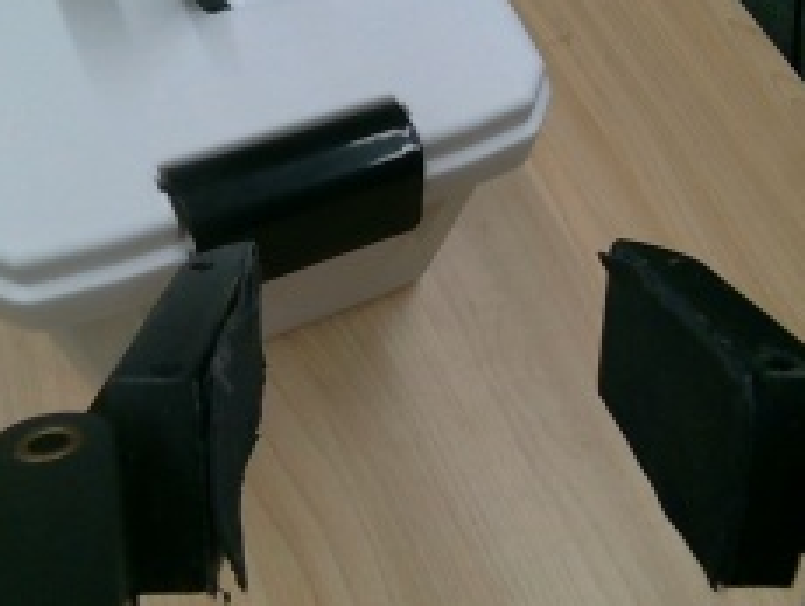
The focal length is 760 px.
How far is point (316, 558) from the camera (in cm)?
29.4
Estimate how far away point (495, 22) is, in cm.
23.2
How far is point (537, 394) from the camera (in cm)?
33.6
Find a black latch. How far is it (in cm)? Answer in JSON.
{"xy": [313, 194], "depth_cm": 19.7}
